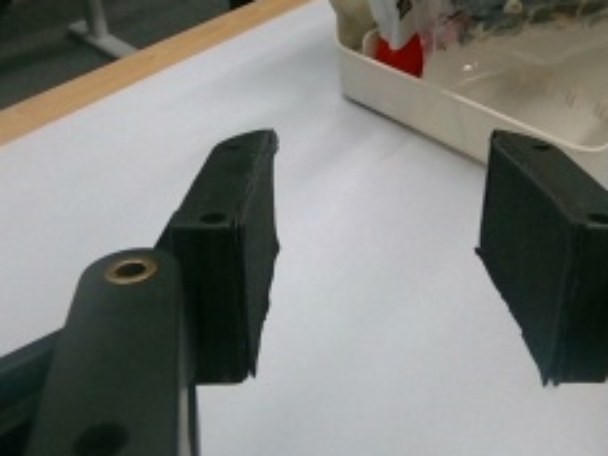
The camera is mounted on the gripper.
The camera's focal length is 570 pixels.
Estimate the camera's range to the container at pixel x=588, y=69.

43.1 cm

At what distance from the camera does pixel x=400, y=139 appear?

42.6 cm

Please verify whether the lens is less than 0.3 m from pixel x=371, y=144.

no

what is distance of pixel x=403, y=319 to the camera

31.0 cm

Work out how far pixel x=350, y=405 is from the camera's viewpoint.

27.5 cm

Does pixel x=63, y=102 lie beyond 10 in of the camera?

yes

